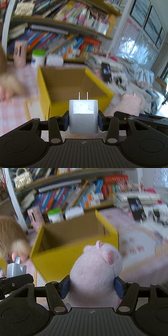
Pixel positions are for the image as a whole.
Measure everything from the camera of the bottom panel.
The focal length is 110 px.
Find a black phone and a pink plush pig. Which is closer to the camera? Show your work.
Black phone: pixel (137, 209), depth: about 55.0 cm
Pink plush pig: pixel (95, 271), depth: about 10.9 cm
Compare the depths: 10.9 < 55.0
Closer to the camera: pink plush pig
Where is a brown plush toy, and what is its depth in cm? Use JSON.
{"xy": [0, 236], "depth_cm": 41.1}
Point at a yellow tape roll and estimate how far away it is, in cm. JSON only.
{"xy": [0, 264], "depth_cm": 34.7}
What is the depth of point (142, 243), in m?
0.417
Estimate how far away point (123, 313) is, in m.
0.053
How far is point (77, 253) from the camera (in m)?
0.283
